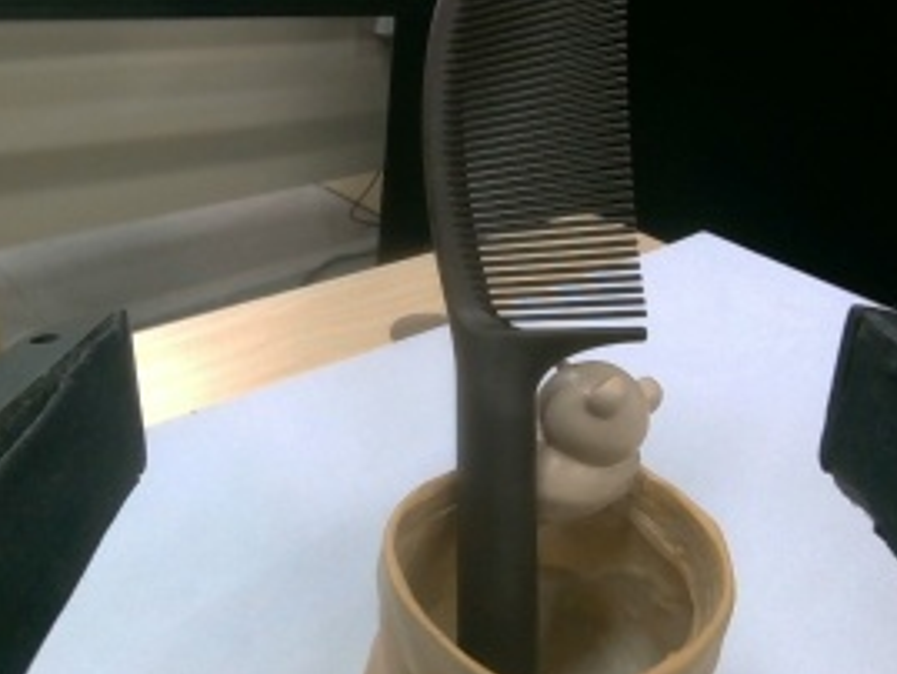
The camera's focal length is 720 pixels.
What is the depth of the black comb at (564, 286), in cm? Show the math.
Actual size ~ 4.3 cm
Edge pixels: (443, 291), (636, 284)
Size in the image = sqrt((636 - 443)**2 + (291 - 284)**2) = 193 px
Depth = focal length * actual size / size in the image = 720 * 4.3 / 193 = 16.0 cm
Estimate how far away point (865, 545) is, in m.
0.27
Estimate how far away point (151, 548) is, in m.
0.23
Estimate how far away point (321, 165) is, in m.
1.65
